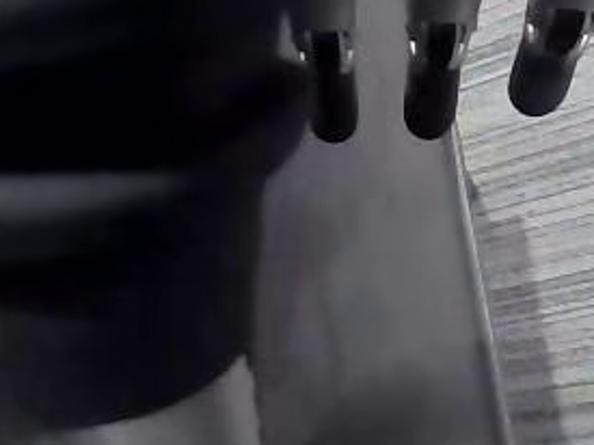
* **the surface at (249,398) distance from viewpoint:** 8.4 centimetres.
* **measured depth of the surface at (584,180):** 57.7 centimetres.
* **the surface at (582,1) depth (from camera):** 11.7 centimetres.
